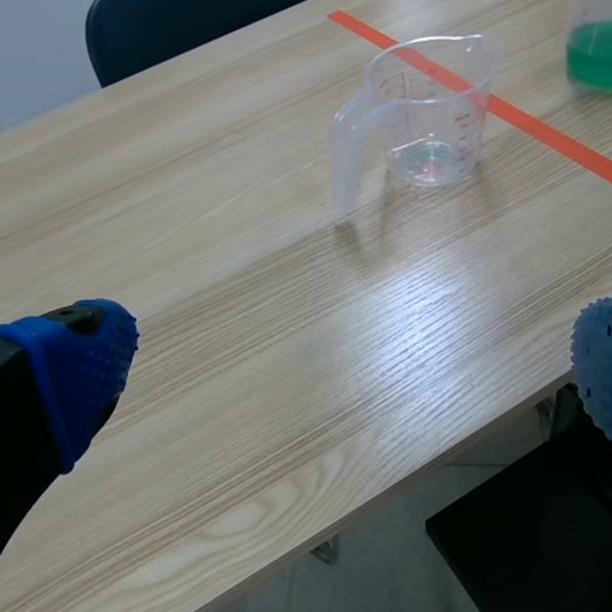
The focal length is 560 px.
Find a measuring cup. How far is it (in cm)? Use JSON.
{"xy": [424, 73], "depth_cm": 43.3}
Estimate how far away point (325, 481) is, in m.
0.305
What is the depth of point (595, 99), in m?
0.473
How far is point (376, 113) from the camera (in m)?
0.386
